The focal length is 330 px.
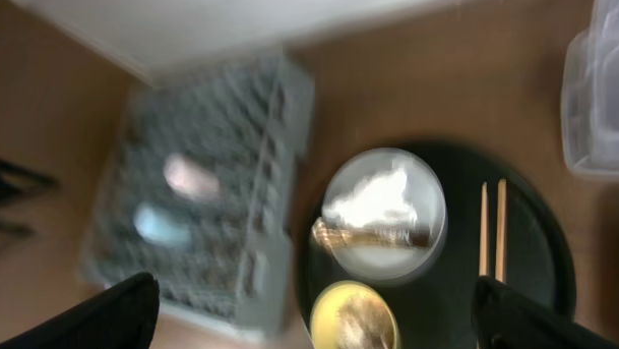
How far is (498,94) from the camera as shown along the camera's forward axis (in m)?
0.466

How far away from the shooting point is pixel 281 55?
0.584 metres

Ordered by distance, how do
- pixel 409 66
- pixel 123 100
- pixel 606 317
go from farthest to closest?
pixel 123 100, pixel 409 66, pixel 606 317

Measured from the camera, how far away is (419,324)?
429mm

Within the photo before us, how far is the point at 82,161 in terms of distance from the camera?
0.839 m

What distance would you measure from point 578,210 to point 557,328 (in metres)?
0.412

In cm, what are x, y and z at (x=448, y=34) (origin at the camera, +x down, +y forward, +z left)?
(-23.1, 53.5, -22.9)

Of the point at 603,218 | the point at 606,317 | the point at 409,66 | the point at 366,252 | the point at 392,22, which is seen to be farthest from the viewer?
the point at 392,22

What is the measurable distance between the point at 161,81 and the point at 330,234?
2.427ft

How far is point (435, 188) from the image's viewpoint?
0.453 meters

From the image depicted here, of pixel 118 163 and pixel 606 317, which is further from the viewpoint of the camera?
pixel 118 163

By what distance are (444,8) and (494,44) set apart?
116 mm

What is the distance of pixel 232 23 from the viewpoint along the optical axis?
0.720 metres

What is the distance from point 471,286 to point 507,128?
0.712 feet

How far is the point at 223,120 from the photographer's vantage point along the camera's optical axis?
0.680 meters

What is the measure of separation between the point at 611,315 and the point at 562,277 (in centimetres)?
5.1

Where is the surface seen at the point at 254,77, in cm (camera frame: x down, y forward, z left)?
(-18.7, 63.6, 10.6)

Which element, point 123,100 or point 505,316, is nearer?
point 505,316

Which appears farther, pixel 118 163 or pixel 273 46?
pixel 118 163

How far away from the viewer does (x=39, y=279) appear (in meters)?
0.758

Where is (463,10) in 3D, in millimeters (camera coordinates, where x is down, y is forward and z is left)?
(-269, 532, -254)

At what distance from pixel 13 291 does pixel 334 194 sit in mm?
747

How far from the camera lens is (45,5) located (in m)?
0.758
